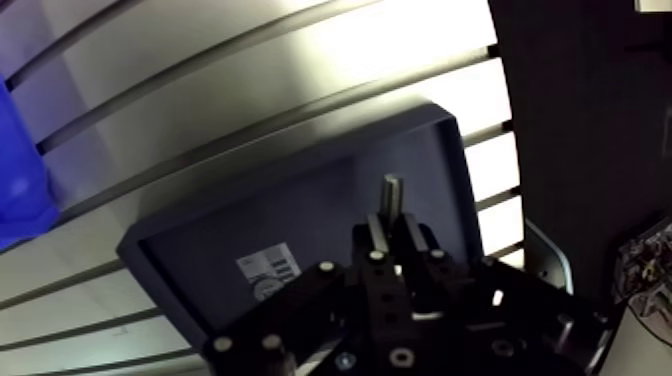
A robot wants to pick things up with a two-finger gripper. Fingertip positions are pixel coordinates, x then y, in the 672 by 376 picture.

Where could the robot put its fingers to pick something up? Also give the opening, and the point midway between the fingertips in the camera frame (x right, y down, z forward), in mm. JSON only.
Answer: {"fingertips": [[260, 151], [279, 192]], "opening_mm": 27, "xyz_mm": [-29, -11, 215]}

